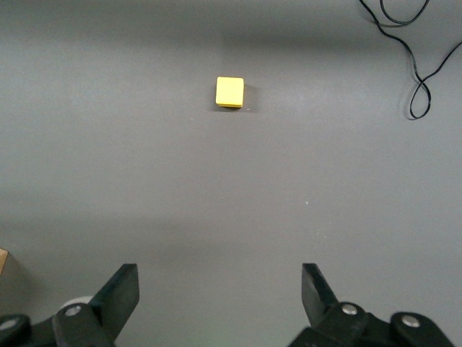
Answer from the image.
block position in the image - (231, 91)
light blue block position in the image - No light blue block in view.
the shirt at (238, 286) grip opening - Can't see any shirt.
